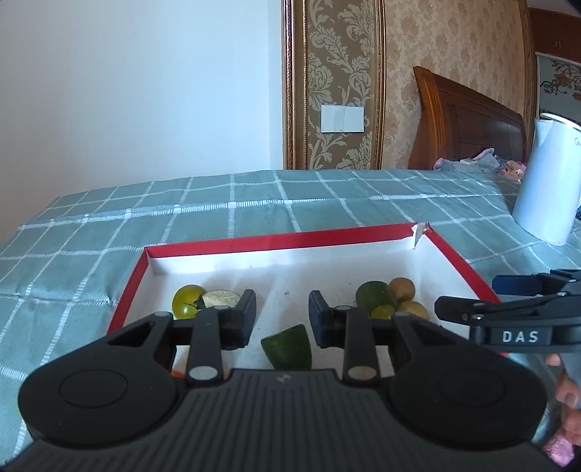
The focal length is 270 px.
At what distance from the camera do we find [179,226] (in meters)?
0.360

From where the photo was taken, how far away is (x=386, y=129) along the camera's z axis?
961mm

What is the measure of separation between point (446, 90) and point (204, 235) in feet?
3.916

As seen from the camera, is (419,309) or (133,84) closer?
(419,309)

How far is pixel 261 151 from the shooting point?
2.713ft

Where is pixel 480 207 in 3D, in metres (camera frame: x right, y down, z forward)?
(0.393, -0.045, 0.434)

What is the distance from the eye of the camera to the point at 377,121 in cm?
86.7

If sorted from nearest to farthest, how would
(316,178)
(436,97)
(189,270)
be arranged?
(189,270) → (316,178) → (436,97)

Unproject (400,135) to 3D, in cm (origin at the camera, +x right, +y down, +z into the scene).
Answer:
(48.6, -39.0, 100.2)

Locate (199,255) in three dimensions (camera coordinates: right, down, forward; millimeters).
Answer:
(-84, 26, 263)

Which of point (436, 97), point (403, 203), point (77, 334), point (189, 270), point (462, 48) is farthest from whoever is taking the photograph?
point (462, 48)

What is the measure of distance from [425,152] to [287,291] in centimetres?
100.5

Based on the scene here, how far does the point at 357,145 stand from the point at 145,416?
935mm

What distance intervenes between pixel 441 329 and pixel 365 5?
3.272 feet

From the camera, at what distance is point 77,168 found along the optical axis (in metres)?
0.604

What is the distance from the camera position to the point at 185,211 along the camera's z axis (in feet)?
1.322

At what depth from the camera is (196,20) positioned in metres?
0.560

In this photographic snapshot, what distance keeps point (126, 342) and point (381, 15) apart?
1.073 metres

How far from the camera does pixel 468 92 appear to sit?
103.2cm

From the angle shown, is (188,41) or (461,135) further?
(461,135)

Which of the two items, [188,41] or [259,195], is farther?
[188,41]

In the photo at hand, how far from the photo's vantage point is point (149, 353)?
0.064 meters

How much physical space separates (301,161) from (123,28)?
0.680 metres
